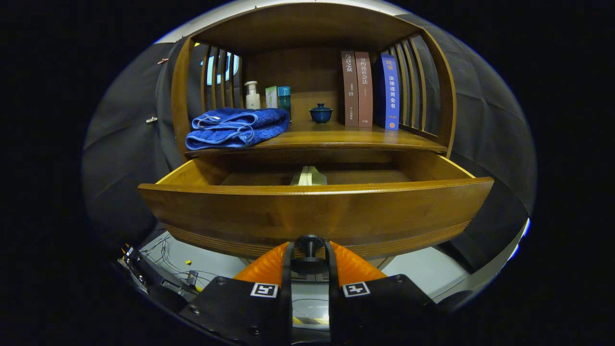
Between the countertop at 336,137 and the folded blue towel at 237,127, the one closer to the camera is the folded blue towel.
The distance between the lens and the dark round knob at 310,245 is 12.8 cm.
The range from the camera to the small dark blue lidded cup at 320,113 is 41.1 cm.
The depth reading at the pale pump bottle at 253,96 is 39.1 cm.
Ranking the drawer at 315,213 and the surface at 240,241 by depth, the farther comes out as the surface at 240,241.
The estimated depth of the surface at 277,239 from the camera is 14.2 cm.
